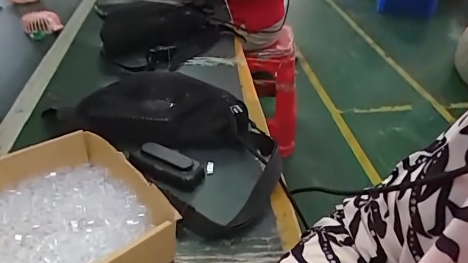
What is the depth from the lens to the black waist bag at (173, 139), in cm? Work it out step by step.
Opposite edges: (106, 86), (260, 217)
True span across the line of sight ≈ 30.5 cm
Span in the image = √((260 − 106)² + (217 − 86)²) = 202 px
Focal length ≈ 370 px
Distance from the camera = focal length × true span ÷ span in the image = 370 × 30.5 ÷ 202 = 55.9 cm
